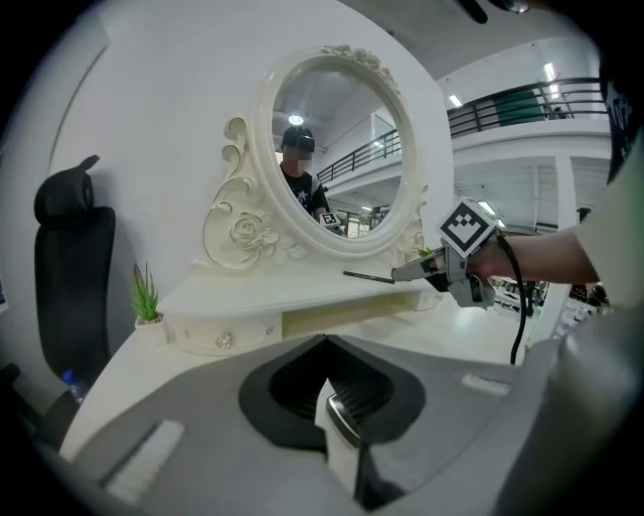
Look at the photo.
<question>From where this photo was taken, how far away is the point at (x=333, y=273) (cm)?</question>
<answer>38 centimeters</answer>
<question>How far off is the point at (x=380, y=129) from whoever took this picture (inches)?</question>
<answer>133 inches</answer>
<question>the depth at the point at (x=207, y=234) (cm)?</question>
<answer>24 centimeters</answer>
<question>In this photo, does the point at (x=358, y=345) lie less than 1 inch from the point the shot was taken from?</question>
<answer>No</answer>
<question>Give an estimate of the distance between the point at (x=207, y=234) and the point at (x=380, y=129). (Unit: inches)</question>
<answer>203 inches</answer>
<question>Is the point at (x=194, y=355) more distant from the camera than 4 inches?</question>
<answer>Yes</answer>
